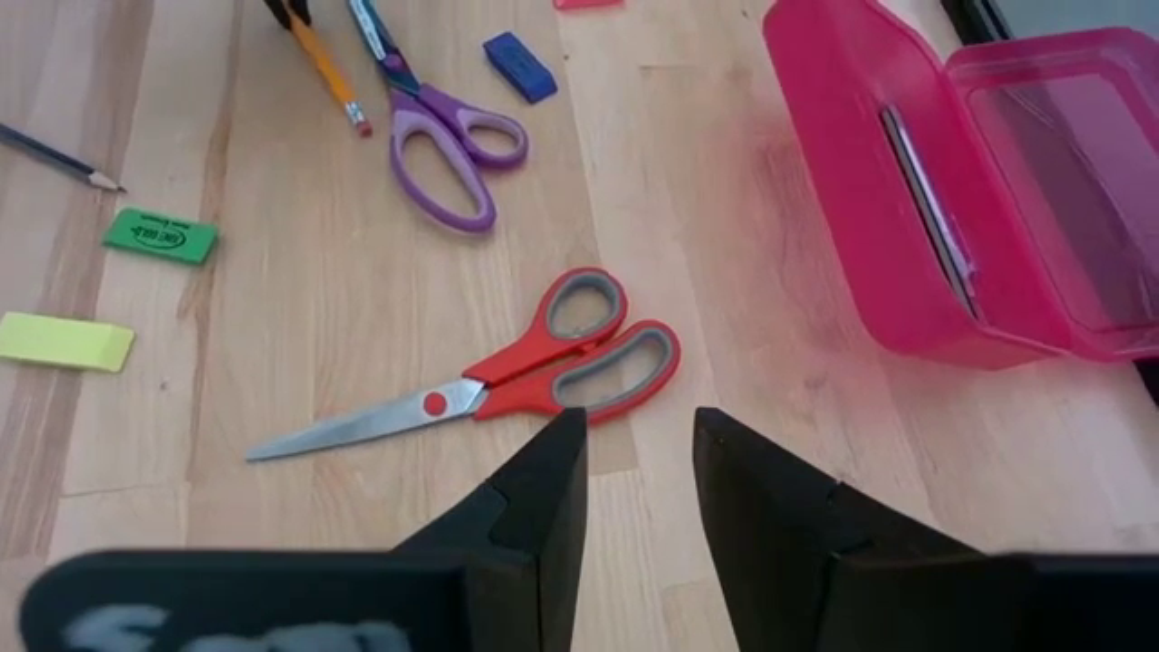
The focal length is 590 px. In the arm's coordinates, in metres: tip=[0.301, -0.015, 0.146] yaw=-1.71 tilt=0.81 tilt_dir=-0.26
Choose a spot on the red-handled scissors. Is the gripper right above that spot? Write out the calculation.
Red-handled scissors: at (517, 381)
Spot straight below the gripper: (562, 529)
Gap right in the image ≈ -0.023 m
Gap up in the image ≈ 0.062 m
Image right, in the arm's axes = (cos(yaw), sin(yaw)) = (cos(-1.71), sin(-1.71)) = (-0.139, -0.990)
Image up, in the arm's axes = (-sin(yaw), cos(yaw)) = (0.990, -0.139)
Move = gap right × image right + gap up × image up = -0.023 × (-0.139, -0.990) + 0.062 × (0.990, -0.139) = (0.065, 0.014) m
Target = tip + move = (0.301, -0.015) + (0.065, 0.014) = (0.366, -0.001) m
Length of the move = √(0.065² + 0.014²) = 0.066 m
Lined up (within 0.02 m)? 0.066 ≥ 0.02, so no
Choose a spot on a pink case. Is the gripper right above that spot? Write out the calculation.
Pink case: at (1044, 174)
Spot straight below the gripper: (562, 529)
Gap right in the image ≈ 0.303 m
Gap up in the image ≈ 0.217 m
Image right, in the arm's axes = (cos(yaw), sin(yaw)) = (cos(-1.71), sin(-1.71)) = (-0.139, -0.990)
Image up, in the arm's axes = (-sin(yaw), cos(yaw)) = (0.990, -0.139)
Move = gap right × image right + gap up × image up = 0.303 × (-0.139, -0.990) + 0.217 × (0.990, -0.139) = (0.173, -0.330) m
Target = tip + move = (0.301, -0.015) + (0.173, -0.330) = (0.474, -0.345) m
Length of the move = √(0.173² + (-0.330)²) = 0.373 m
Lined up (within 0.02 m)? 0.373 ≥ 0.02, so no
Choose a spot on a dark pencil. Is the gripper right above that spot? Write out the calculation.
Dark pencil: at (62, 162)
Spot straight below the gripper: (562, 529)
Gap right in the image ≈ -0.247 m
Gap up in the image ≈ 0.164 m
Image right, in the arm's axes = (cos(yaw), sin(yaw)) = (cos(-1.71), sin(-1.71)) = (-0.139, -0.990)
Image up, in the arm's axes = (-sin(yaw), cos(yaw)) = (0.990, -0.139)
Move = gap right × image right + gap up × image up = -0.247 × (-0.139, -0.990) + 0.164 × (0.990, -0.139) = (0.197, 0.222) m
Target = tip + move = (0.301, -0.015) + (0.197, 0.222) = (0.498, 0.207) m
Length of the move = √(0.197² + 0.222²) = 0.297 m
Lined up (within 0.02 m)? 0.297 ≥ 0.02, so no
